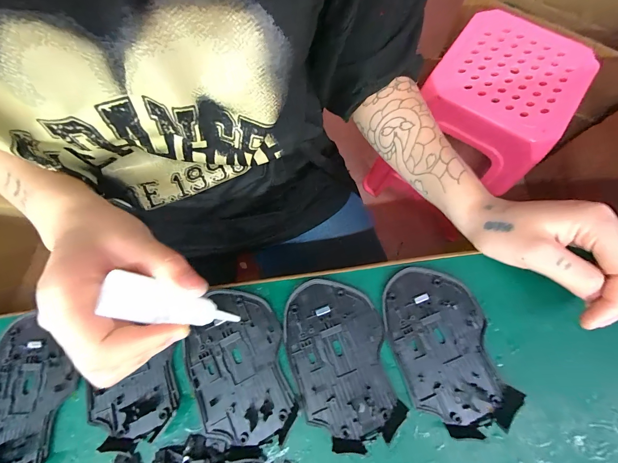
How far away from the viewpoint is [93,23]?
0.159m

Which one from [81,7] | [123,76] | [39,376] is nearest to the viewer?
[81,7]

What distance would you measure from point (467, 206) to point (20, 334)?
38.0 centimetres

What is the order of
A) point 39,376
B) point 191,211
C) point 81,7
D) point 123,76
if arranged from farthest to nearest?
point 191,211, point 39,376, point 123,76, point 81,7

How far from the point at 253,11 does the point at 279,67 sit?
35mm

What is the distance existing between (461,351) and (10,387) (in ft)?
1.120

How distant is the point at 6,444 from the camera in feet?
0.677

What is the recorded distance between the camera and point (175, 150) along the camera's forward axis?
0.265 m

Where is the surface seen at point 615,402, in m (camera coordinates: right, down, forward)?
(0.328, 0.183, 0.310)

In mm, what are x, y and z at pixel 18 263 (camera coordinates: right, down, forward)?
(-992, 111, 991)

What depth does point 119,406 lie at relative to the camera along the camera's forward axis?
21.2cm

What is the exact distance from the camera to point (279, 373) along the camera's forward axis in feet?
0.707

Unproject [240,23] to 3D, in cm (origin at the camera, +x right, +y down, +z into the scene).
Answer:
(-4.4, -13.5, 18.8)

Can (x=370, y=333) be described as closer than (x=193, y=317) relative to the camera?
No

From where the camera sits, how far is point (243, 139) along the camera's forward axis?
25.5 cm

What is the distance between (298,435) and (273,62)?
0.859 feet

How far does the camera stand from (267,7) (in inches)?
7.16

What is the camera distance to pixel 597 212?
0.194m

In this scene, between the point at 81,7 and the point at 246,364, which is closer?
the point at 81,7

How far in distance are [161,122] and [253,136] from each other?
0.074 m

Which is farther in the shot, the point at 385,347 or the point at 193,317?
the point at 385,347

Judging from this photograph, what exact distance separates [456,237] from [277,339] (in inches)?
26.52

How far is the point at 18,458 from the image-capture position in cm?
20.4
